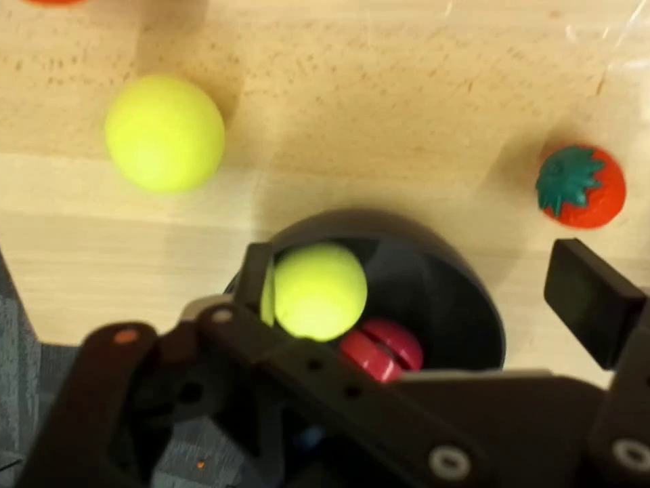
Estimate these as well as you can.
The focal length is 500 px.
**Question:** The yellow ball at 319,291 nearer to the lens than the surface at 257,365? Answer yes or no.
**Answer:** No

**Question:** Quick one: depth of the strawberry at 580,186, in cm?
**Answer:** 24.2 centimetres

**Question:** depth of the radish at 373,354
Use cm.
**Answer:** 30.6 centimetres

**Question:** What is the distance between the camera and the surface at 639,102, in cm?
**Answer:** 25.4 centimetres

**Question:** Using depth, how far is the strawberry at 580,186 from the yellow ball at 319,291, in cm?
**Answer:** 14.0 centimetres

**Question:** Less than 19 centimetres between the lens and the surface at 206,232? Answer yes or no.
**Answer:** No

